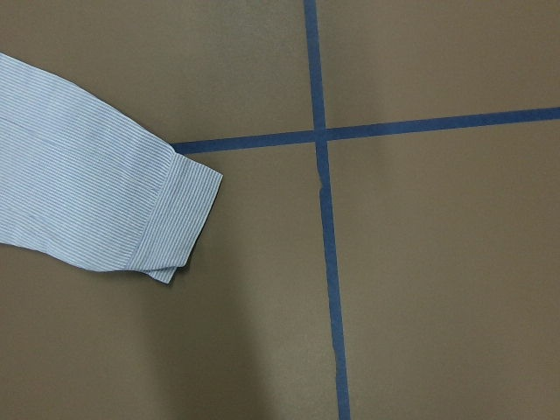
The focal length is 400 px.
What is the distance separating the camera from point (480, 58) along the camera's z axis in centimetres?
33.7

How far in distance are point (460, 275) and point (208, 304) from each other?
0.215 meters

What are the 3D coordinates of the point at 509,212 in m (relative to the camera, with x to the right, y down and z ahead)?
(0.192, 0.003, 0.340)

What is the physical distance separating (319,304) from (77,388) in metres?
0.220

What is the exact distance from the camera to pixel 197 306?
1.132ft

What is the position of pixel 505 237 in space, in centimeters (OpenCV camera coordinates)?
(18.9, 2.4, 34.1)

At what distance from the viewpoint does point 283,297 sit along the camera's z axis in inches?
13.53

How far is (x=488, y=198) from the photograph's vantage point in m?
0.340

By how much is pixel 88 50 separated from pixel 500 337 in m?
0.425

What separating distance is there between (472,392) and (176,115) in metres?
0.344

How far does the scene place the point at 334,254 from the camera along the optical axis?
342 millimetres

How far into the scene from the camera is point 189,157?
0.343m

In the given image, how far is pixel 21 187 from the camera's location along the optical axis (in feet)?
1.123

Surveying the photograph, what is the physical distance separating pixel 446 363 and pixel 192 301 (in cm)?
22.2

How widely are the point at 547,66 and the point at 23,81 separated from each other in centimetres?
44.0

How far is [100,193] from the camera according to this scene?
0.343 m

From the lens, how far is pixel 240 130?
13.41 inches

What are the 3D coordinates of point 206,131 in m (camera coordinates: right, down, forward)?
(-0.063, -0.065, 0.341)
